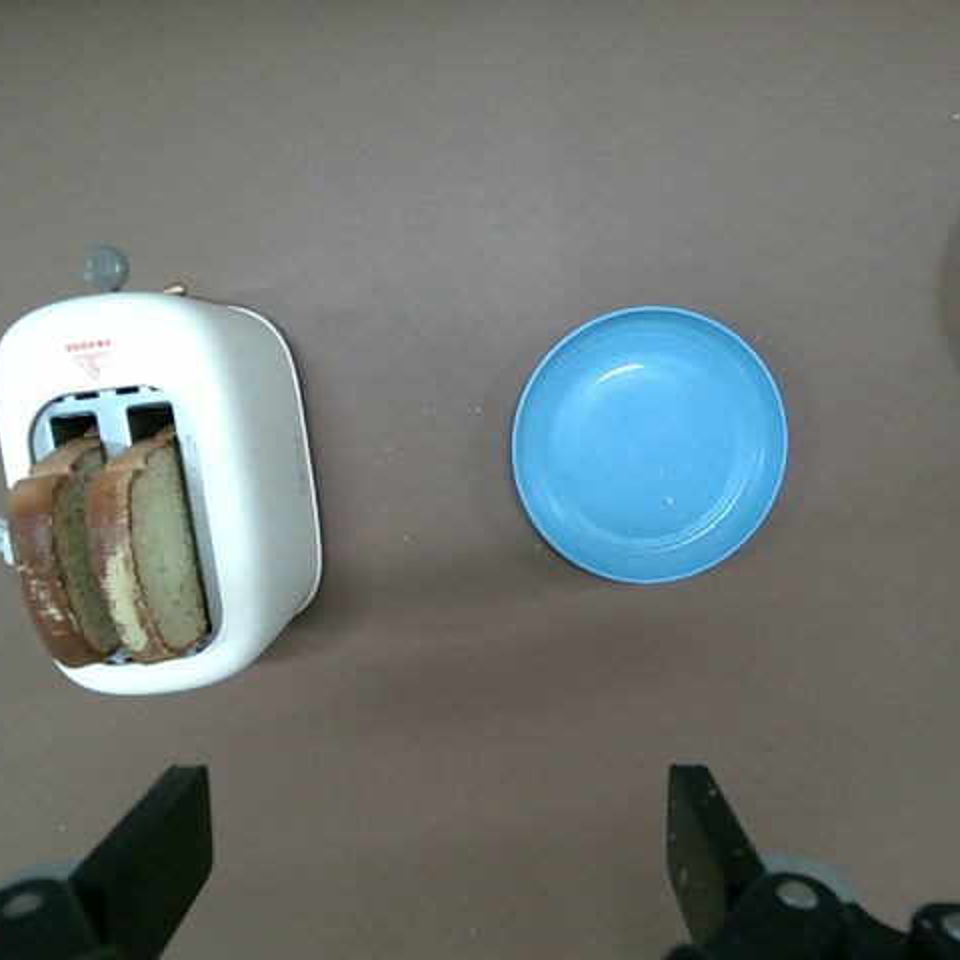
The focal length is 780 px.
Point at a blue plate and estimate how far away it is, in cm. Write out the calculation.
Pixel: (651, 421)
Edge pixels: (551, 543), (748, 346)
Apparent size = √((748 − 551)² + (543 − 346)²) = 279 px
Real size ≈ 19.8 cm
Distance = focal length × real size / apparent size = 780 × 19.8 / 279 = 55.4 cm
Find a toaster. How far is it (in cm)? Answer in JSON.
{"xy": [127, 365], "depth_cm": 40.5}
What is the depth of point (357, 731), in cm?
60.4
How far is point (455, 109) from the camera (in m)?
0.541
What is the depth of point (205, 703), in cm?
59.9
